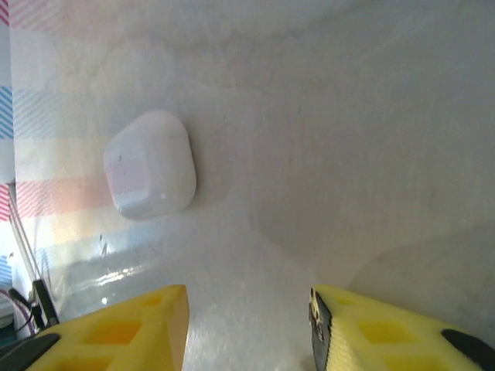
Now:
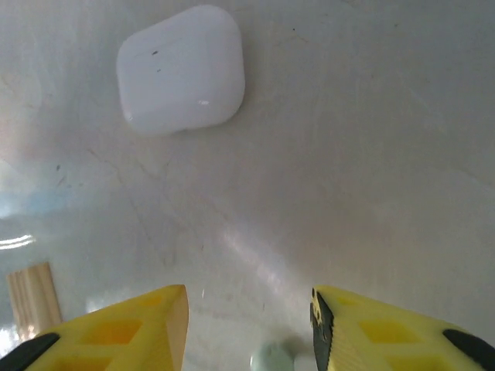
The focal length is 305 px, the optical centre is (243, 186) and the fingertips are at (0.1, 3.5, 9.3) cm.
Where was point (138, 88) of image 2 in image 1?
[117, 188]
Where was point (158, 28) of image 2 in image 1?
[119, 138]
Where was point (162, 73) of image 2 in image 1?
[127, 176]
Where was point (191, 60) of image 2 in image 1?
[143, 163]
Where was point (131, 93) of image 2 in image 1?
[115, 191]
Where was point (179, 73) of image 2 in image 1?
[137, 175]
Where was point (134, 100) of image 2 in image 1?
[118, 196]
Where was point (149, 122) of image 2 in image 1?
[132, 213]
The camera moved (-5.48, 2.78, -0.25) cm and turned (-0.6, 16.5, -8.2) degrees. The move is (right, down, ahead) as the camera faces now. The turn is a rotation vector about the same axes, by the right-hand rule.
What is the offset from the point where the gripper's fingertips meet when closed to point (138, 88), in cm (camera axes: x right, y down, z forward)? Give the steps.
In image 1: (117, 188)
Lens distortion: small
Corrected for the turn = (117, 188) rotated by (0.6, -16.5, 8.2) degrees = (-2, 156)
Parallax in x = -2 - 138 = -140 px
Pixels from centre = -2 - 243 = -245 px
Depth = (focal length * move right - pixels from centre * move ahead) / parallax = (305 * (-5.48) - (-245) * (-0.25)) / (-140) = (-1671.4 - 61.25) / (-140) = -1732.65 / (-140) = 12.4 cm
Right of the camera = (x - centre x) * depth / focal length = (138 - 243) * 12.4 / 305 = -4.3 cm
Down from the camera = (y - centre y) * depth / focal length = (88 - 186) * 12.4 / 305 = -4.0 cm
From the fingertips = (right, down, depth) - fingertips = (-4.3, -4.0, 12.4) - (0.1, 3.5, 9.3) = (-4.4, -7.5, 3.1) cm
If I closed now, would that point be between the fingertips? no
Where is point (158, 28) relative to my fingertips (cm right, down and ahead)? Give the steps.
In image 1: (119, 138)
Lens distortion: small
Corrected for the turn = (119, 138) rotated by (0.6, -16.5, 8.2) degrees = (10, 98)
Parallax in x = 10 - 158 = -148 px
Pixels from centre = 10 - 243 = -233 px
Depth = (focal length * move right - pixels from centre * move ahead) / parallax = (305 * (-5.48) - (-233) * (-0.25)) / (-148) = (-1671.4 - 58.25) / (-148) = -1729.65 / (-148) = 11.7 cm
Right of the camera = (x - centre x) * depth / focal length = (158 - 243) * 11.7 / 305 = -3.3 cm
Down from the camera = (y - centre y) * depth / focal length = (28 - 186) * 11.7 / 305 = -6.1 cm
From the fingertips = (right, down, depth) - fingertips = (-3.3, -6.1, 11.7) - (0.1, 3.5, 9.3) = (-3.4, -9.6, 2.4) cm
If I closed now, would that point be between the fingertips? no
